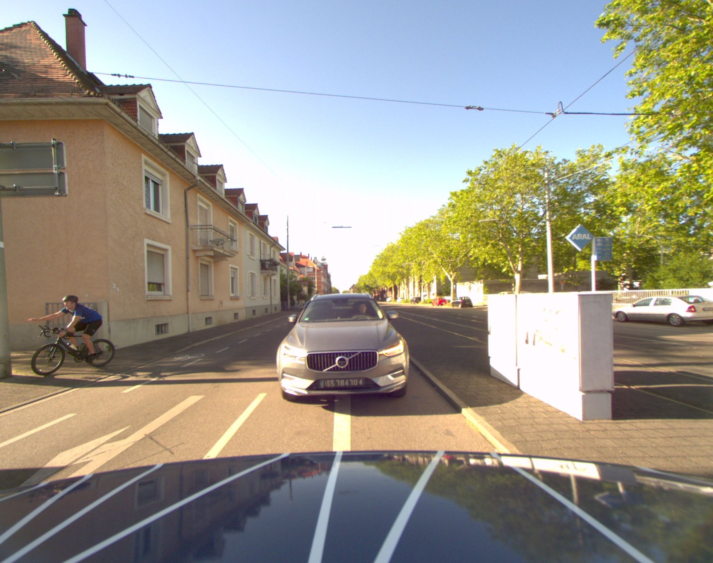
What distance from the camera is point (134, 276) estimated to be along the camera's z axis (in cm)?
1009

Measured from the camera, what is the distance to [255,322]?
20.1m

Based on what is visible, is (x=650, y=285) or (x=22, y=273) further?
(x=650, y=285)

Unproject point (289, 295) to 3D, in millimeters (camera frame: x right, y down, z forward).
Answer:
(-8843, 1862, 38345)

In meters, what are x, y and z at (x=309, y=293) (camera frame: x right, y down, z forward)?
(-11.29, 2.94, 70.10)

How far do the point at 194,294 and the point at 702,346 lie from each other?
18.2 meters

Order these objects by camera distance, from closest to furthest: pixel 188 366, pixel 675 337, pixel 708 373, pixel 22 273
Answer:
1. pixel 708 373
2. pixel 188 366
3. pixel 22 273
4. pixel 675 337

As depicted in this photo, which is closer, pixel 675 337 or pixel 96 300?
pixel 96 300

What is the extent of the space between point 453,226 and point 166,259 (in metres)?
29.8

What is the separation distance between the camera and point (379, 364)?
150 inches

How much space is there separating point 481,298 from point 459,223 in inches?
758

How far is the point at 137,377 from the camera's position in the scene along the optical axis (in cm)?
657

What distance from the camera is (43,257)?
8728mm

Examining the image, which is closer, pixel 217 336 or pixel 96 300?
pixel 96 300

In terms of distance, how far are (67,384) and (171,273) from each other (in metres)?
7.29

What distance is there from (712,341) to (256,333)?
1717cm

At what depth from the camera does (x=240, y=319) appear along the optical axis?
67.1ft

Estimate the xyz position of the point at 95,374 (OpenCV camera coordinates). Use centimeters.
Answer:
(-623, 221, 664)

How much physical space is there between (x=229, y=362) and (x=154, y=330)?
512 centimetres

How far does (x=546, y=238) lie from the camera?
95.3ft

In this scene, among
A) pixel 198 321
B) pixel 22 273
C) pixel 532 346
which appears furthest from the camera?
pixel 198 321

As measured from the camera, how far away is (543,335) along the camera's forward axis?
152 inches

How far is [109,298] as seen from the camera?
29.2 feet
